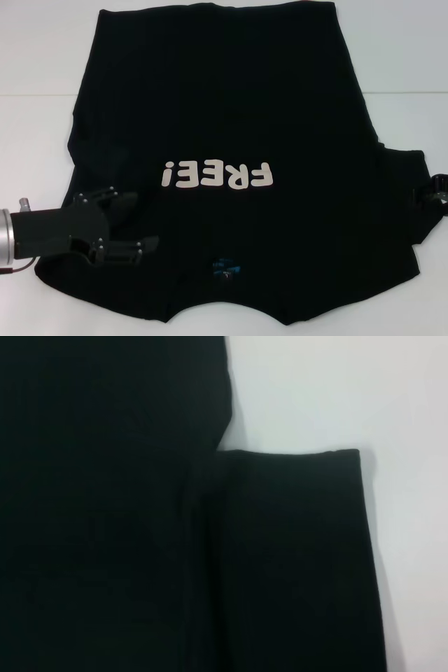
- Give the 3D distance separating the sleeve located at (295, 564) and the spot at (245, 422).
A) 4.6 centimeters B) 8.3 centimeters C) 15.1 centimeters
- B)
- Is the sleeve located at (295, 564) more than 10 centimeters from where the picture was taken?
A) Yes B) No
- A)
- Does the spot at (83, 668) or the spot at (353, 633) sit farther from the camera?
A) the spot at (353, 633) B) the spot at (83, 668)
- B)
